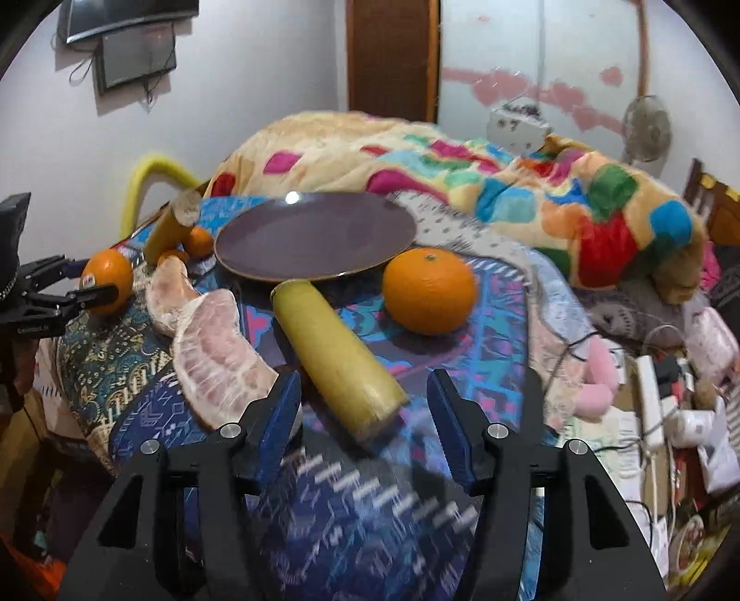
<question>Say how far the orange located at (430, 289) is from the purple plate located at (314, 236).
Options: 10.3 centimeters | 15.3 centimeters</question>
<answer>15.3 centimeters</answer>
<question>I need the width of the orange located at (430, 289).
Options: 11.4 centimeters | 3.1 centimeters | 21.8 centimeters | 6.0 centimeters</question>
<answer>6.0 centimeters</answer>
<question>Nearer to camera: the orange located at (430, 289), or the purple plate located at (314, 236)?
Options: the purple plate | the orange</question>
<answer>the orange</answer>
